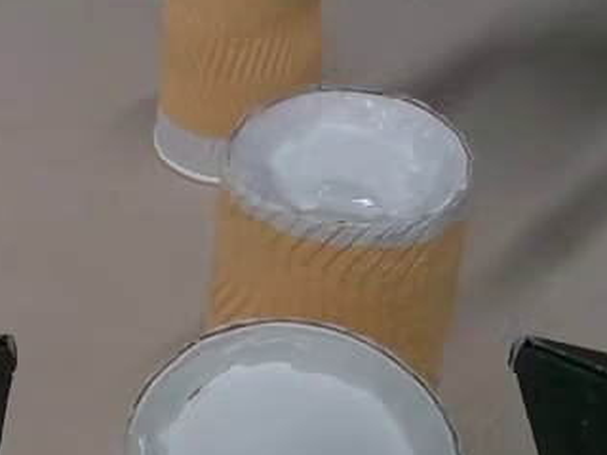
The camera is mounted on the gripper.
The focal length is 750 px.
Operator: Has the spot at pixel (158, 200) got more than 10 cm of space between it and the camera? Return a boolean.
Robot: True
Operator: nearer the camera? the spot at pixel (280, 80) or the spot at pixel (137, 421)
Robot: spot at pixel (137, 421)
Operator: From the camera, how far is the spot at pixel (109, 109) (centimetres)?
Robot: 32.1
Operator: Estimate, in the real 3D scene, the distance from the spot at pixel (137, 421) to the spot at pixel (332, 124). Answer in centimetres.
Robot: 9.1
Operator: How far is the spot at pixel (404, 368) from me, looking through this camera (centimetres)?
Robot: 12.6
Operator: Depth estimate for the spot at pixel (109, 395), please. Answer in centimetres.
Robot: 20.8
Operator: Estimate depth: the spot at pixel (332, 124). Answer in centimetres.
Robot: 18.1
